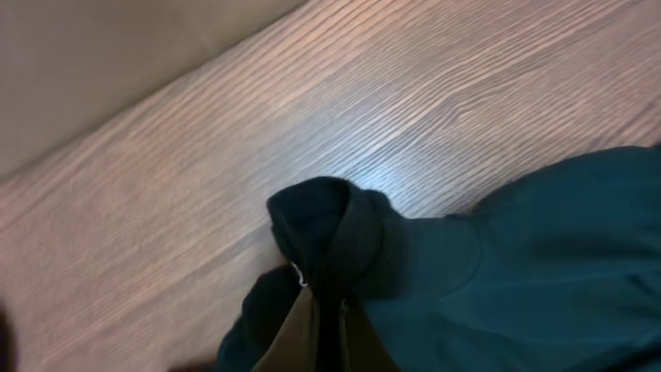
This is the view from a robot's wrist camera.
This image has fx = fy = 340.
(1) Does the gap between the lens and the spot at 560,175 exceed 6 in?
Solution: yes
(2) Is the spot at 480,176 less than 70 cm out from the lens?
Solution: yes
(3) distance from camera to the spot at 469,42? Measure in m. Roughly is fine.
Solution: Looks like 0.32 m.
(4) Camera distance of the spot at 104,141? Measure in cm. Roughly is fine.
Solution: The camera is 31 cm from the spot at 104,141.
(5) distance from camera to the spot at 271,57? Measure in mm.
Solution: That's 320 mm.
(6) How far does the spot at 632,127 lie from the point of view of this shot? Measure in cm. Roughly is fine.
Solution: Roughly 30 cm from the viewpoint.
